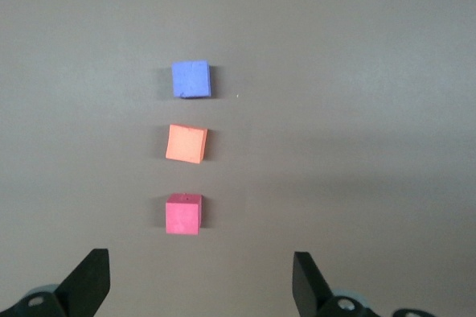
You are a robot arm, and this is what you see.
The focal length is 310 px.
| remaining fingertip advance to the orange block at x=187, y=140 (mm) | 393 |
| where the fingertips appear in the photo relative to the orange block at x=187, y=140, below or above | below |
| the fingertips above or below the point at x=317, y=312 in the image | above |
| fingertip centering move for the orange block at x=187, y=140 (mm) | left: 49, up: 48 |
